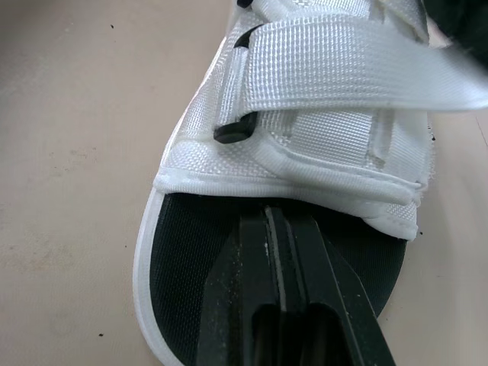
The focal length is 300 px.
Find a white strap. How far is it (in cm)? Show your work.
Pixel: (325, 61)
Opposite edges: (361, 19), (363, 107)
Apparent size = √((363 - 361)² + (107 - 19)²) = 88 px
Actual size ≈ 2.2 cm
Distance from the camera = focal length × actual size / apparent size = 300 × 2.2 / 88 = 7.5 cm
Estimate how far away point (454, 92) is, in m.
0.083
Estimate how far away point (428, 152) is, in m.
0.101
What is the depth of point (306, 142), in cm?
7.9
